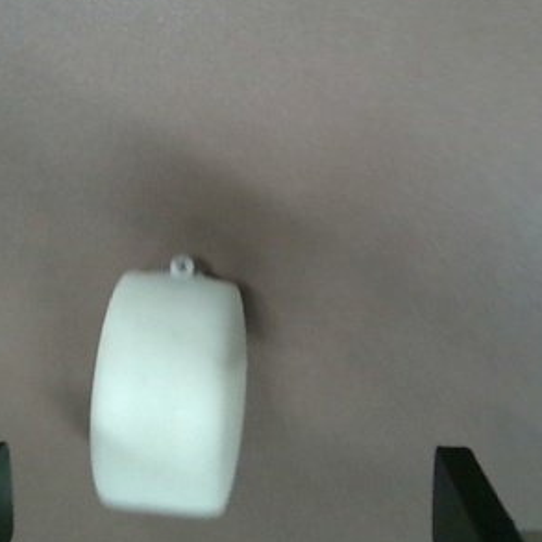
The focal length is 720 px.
Prompt: How wide is the bun at (169,394), so I know how far to open the claw? Answer in centimeters. Tell me briefly.
Response: Just about 3.7 centimetres.

Prompt: Okay, and how long is the bun at (169,394)? Answer in centimeters. Answer in a sentence.
Response: It measures roughly 6.6 centimetres.

